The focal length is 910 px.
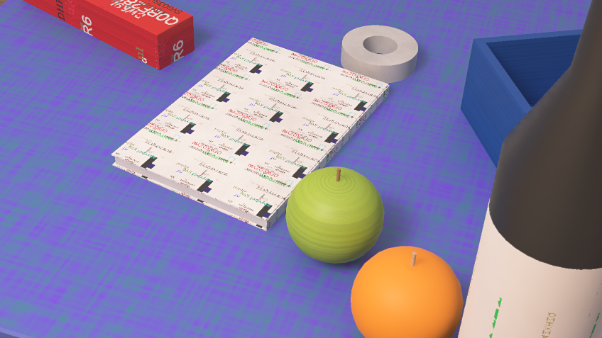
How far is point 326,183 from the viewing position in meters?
0.62

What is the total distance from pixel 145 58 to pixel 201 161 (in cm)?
16.4

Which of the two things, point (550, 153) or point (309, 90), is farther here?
point (309, 90)

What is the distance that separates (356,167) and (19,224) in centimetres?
26.2

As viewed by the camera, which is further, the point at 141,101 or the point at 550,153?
the point at 141,101

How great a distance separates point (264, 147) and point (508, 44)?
0.22 meters

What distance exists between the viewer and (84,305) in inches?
23.98

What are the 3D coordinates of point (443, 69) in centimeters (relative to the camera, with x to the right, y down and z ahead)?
(13.2, -9.3, 84.9)

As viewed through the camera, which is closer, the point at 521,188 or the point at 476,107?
the point at 521,188

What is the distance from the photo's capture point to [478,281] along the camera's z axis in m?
0.49

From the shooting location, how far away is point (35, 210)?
679 mm

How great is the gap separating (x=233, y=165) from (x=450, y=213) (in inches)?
6.70

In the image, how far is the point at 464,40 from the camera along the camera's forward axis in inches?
35.02

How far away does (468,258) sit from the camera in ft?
2.16

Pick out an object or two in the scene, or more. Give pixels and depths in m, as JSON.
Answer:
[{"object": "book", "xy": [252, 130], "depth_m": 0.746}]

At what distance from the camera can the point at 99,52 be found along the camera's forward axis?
848 mm

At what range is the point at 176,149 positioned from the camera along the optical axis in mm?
722

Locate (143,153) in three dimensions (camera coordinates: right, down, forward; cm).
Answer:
(-12.4, -1.2, 71.7)
